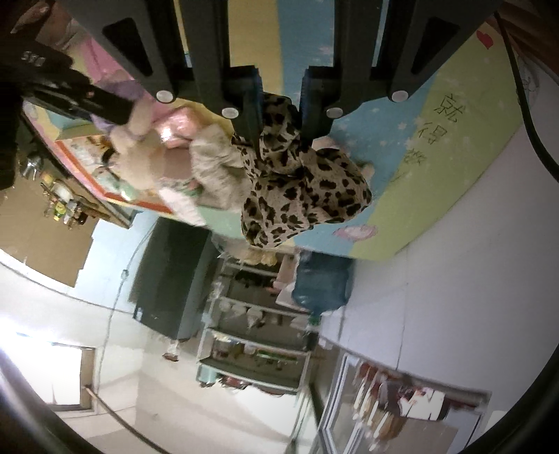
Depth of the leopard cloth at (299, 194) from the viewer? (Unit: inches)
roughly 3.9 inches
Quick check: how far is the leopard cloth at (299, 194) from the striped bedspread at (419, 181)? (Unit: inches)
roughly 8.0 inches
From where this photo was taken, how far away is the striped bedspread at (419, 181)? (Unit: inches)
roughly 8.8 inches
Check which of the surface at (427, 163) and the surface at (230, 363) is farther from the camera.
the surface at (230, 363)
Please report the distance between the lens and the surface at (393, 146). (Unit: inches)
roughly 7.5 inches
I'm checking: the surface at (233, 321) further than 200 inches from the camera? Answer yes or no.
no
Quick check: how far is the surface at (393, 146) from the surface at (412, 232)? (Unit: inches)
roughly 8.4 inches
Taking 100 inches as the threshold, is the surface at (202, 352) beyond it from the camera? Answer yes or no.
no
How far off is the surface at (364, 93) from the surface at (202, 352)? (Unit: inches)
roughly 91.1 inches
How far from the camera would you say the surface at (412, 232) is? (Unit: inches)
roughly 13.1 inches
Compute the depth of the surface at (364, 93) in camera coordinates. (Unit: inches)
roughly 2.6 inches
